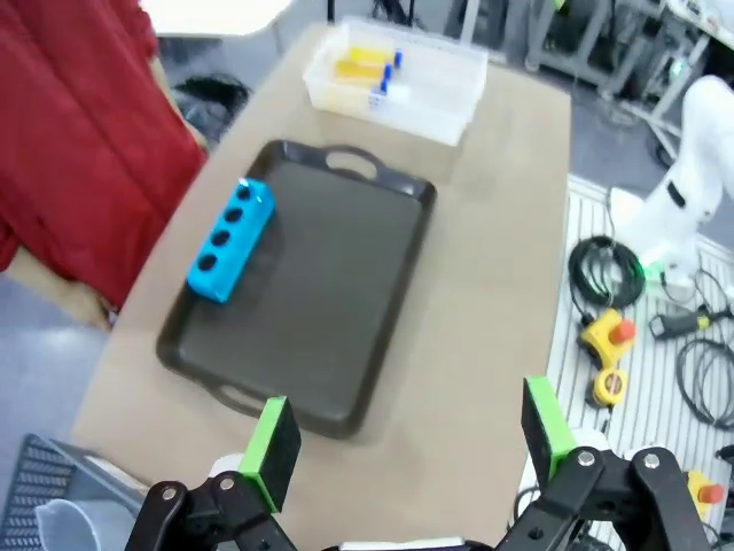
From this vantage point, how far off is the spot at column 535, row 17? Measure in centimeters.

185.4

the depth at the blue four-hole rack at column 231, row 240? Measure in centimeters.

52.4

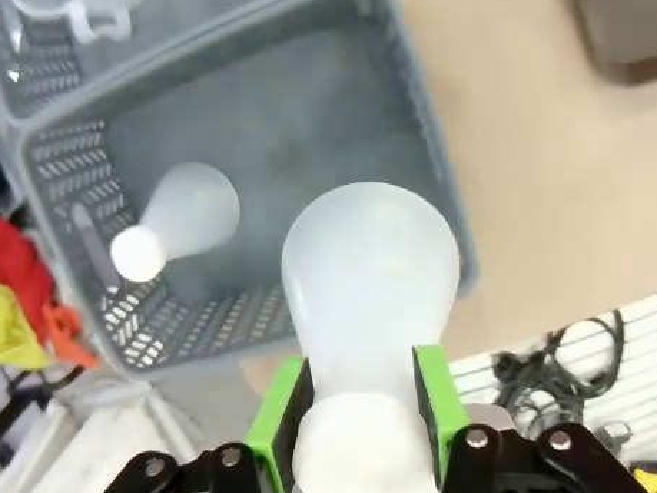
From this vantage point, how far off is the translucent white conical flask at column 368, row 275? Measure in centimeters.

18.1

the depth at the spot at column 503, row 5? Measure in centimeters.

39.5

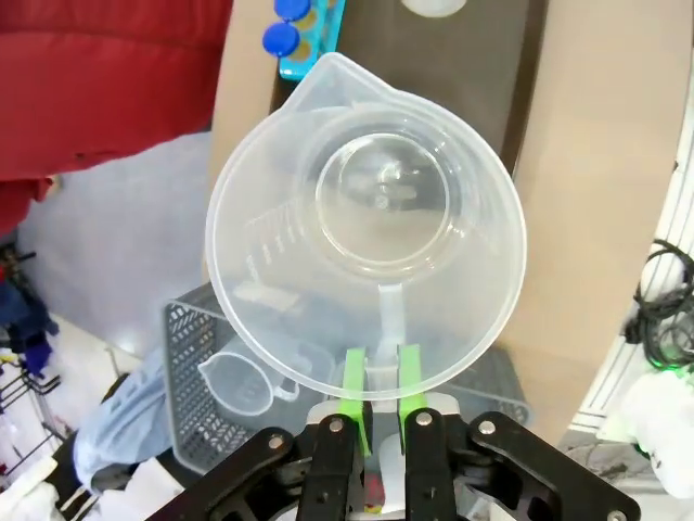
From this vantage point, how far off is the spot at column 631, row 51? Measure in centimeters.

33.3

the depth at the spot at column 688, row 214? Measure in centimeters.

48.3

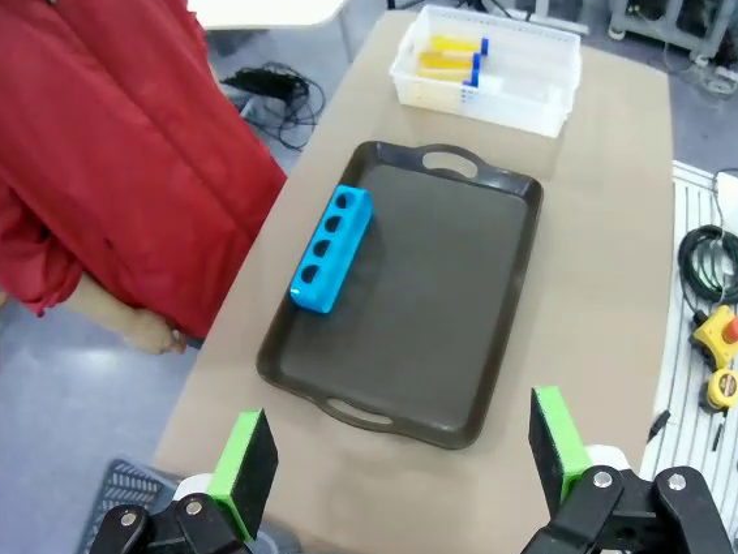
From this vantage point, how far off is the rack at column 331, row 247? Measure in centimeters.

59.7

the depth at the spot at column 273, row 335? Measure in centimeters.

59.0

